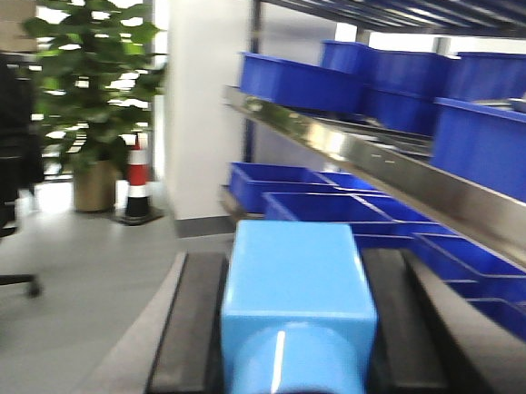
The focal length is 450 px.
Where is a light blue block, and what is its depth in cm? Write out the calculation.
Location: (300, 317)
Endpoints: (223, 307), (373, 307)
Apparent span = 373 - 223 = 150 px
Physical span ≈ 2.9 cm
Distance = focal length · physical span / apparent span = 450 · 2.9 / 150 = 8.7 cm
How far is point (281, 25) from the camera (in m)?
2.470
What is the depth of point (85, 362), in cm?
178.8
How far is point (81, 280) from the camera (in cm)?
233.4
